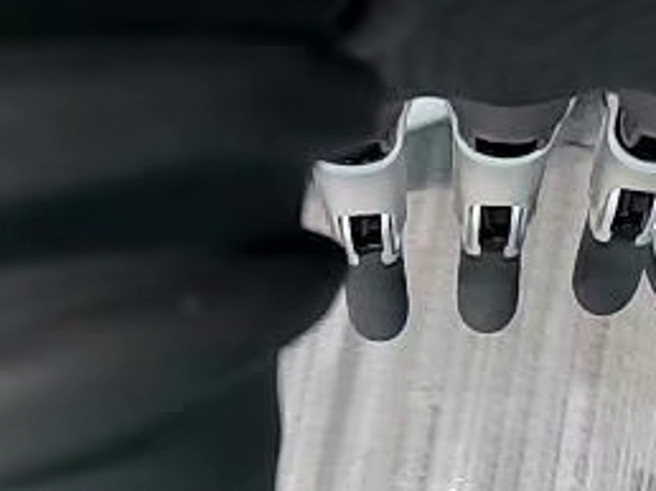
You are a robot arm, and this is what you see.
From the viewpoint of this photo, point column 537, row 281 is 67.6 centimeters away.
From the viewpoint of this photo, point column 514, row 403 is 65.1 centimeters away.
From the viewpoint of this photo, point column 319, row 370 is 83.4 centimeters away.
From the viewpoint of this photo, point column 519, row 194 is 13.9 centimeters away.
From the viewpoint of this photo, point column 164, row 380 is 5.5 centimeters away.
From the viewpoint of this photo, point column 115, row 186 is 5.2 centimeters away.
